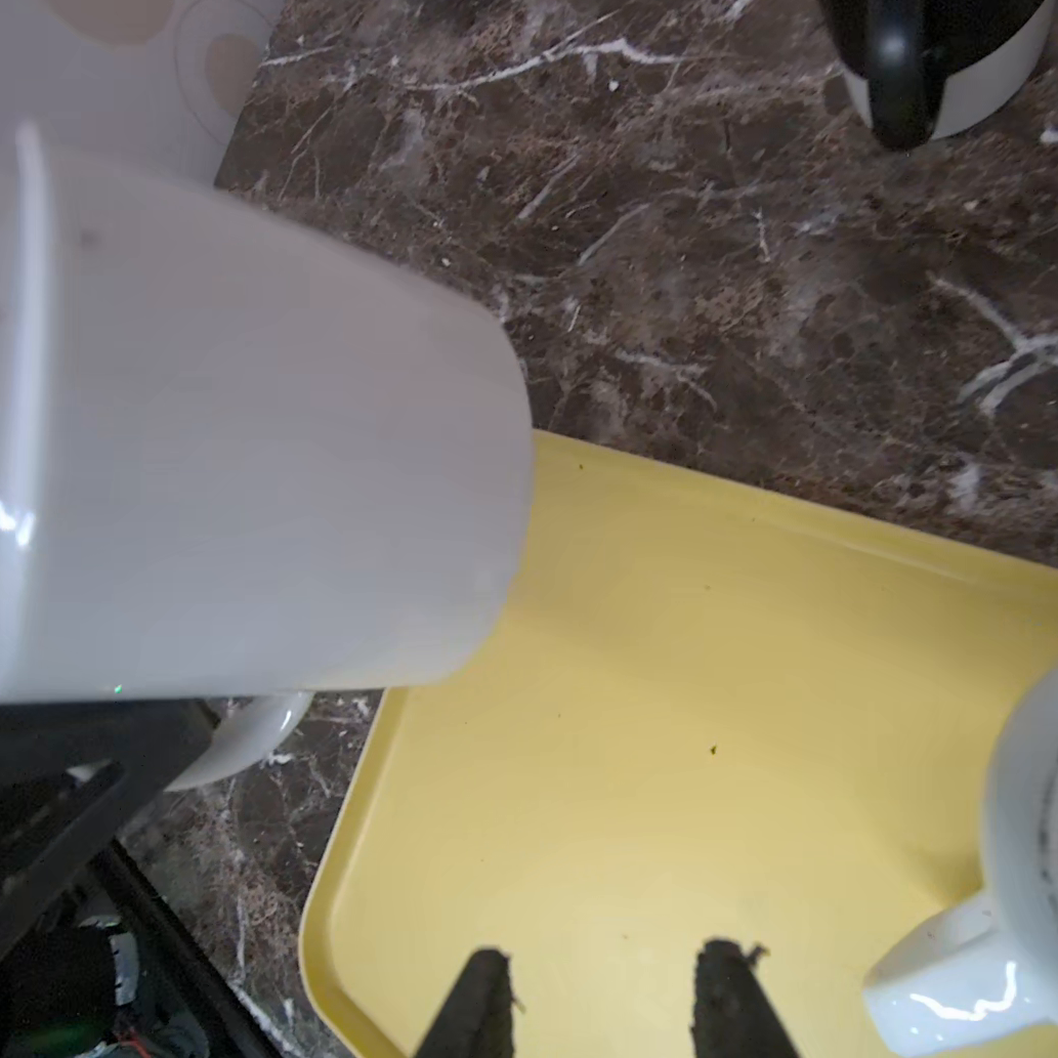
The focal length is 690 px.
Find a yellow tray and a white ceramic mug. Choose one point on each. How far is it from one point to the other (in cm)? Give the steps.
Yellow tray: at (697, 759), depth: about 26.1 cm
White ceramic mug: at (233, 430), depth: about 9.6 cm
Offset across the image: about 12.0 cm
Depth offset = 26.1 - 9.6 = 16.5 cm
Total distance = sqrt(offset across the image^2 + depth offset^2) = sqrt(12.0^2 + 16.5^2) = 20.4 cm
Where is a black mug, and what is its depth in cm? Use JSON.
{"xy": [908, 29], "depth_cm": 18.9}
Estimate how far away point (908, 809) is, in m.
0.22
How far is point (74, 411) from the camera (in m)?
0.08
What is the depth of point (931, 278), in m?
0.26
